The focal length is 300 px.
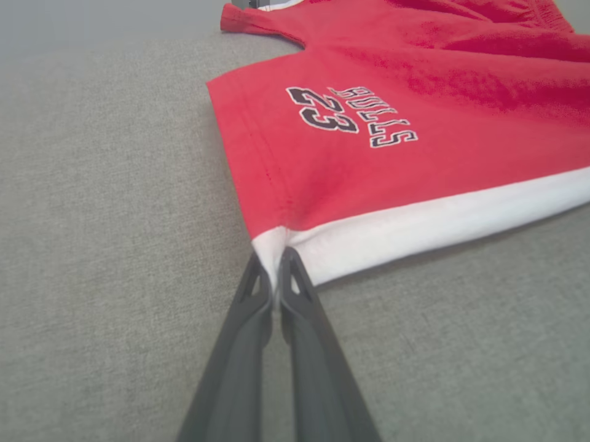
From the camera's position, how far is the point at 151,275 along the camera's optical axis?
0.128 m

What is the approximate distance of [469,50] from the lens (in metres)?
0.219

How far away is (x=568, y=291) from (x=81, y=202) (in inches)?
9.38

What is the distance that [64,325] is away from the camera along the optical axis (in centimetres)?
11.4

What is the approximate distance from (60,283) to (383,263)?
14.0 centimetres

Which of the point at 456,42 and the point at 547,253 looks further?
the point at 456,42

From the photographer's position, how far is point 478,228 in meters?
0.140

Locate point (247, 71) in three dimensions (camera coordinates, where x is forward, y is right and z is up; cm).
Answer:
(17.8, -2.8, 8.8)

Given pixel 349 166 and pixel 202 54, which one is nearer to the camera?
pixel 349 166

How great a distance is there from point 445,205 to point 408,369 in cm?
7.2

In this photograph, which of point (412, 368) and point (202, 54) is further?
point (202, 54)

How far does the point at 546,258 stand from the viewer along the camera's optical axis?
14.5 cm

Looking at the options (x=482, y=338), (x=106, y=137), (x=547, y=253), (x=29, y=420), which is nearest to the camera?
(x=29, y=420)

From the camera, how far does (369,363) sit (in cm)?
11.5

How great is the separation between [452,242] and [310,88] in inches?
4.33

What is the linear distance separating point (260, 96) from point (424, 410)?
0.159 m

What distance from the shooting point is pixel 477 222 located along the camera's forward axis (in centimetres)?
13.9

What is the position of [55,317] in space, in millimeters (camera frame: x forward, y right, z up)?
(116, -98, -39)

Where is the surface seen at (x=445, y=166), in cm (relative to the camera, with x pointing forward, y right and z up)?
(15.2, 7.4, 2.7)

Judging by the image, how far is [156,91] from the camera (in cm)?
20.4

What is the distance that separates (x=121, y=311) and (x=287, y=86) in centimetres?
13.8

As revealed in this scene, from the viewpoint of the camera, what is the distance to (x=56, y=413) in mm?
98

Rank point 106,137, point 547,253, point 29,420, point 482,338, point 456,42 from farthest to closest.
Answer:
point 456,42 > point 106,137 > point 547,253 > point 482,338 > point 29,420
